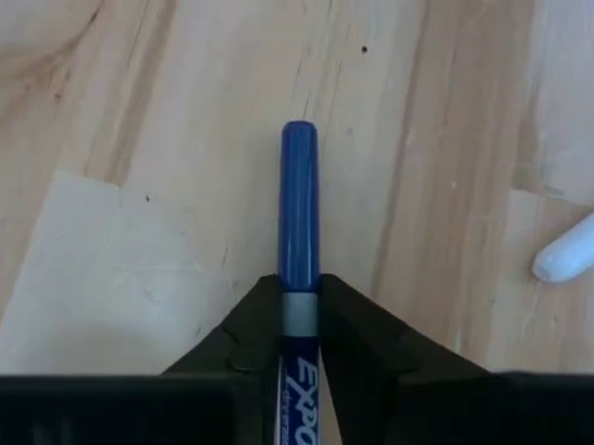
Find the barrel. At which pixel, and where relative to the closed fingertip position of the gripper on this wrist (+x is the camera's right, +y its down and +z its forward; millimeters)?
(298, 313), offset (-1, 2, -14)

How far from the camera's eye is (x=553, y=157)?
0.120 meters

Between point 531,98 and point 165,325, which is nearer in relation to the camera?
point 165,325

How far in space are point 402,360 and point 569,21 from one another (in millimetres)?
125

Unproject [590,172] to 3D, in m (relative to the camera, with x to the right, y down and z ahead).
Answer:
(0.083, -0.014, 0.120)

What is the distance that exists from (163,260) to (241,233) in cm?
2.2

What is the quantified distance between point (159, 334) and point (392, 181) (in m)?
0.076

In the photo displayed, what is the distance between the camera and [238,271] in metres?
0.106

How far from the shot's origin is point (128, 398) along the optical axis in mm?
34

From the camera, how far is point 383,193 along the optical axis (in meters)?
0.114

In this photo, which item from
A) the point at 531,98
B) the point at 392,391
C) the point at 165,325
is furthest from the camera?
the point at 531,98

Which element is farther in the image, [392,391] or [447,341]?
[447,341]

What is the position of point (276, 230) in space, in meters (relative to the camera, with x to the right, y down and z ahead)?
(-0.006, 0.002, 0.109)

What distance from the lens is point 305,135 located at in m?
0.106

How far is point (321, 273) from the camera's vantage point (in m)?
0.108

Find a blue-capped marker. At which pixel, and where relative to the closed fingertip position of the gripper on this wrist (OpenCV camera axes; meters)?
[298, 210], offset (-0.001, -0.023, -0.008)

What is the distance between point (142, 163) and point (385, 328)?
0.077 metres

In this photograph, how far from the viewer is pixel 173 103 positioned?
0.113m

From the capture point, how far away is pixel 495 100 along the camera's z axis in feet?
0.400
